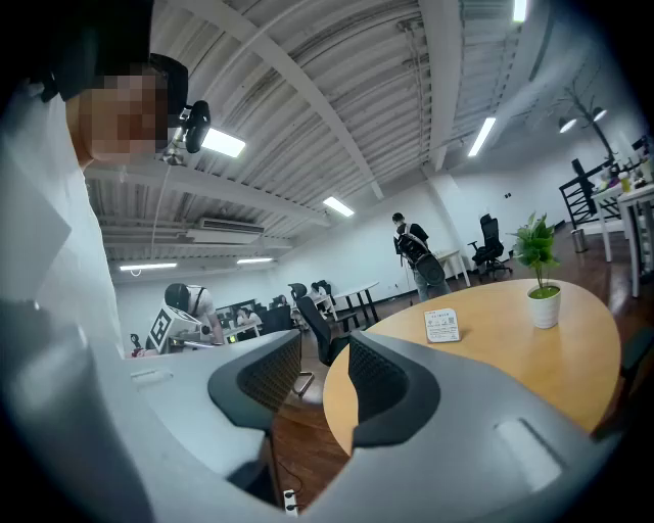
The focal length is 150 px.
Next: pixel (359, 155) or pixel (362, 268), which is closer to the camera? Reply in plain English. Pixel (359, 155) is closest.
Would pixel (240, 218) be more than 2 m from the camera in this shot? Yes
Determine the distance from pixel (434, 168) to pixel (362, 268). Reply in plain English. It comes to 3.30 m.
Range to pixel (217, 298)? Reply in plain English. It's roughly 4.18 m from the lens.
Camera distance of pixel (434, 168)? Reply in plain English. The camera is 3.05 m from pixel (434, 168).
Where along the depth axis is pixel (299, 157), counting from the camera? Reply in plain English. That's 2.16 m.
